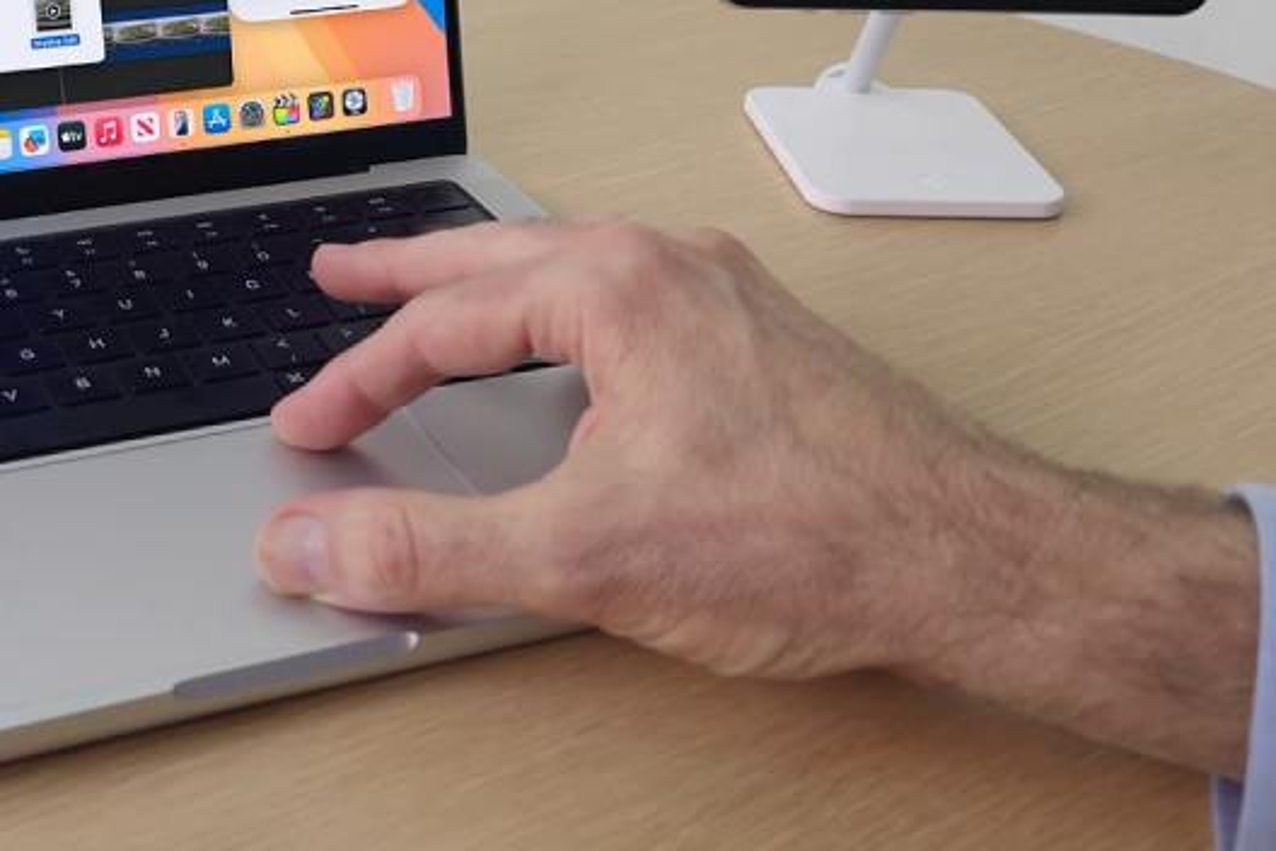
How distant is the point at column 673, row 550 from the white charging stand at column 897, row 143? Tell me briefly.
roughly 29.2 cm
Which has more distance from the camera: the point at column 673, row 550 or the point at column 167, row 18? Tell me briefly.
It's the point at column 167, row 18.
Which lies at a shorter distance from the camera: the point at column 984, row 472 or the point at column 1146, row 325? Tell me briefly.
The point at column 984, row 472 is in front.
the white charging stand further than 40 cm from cam
yes
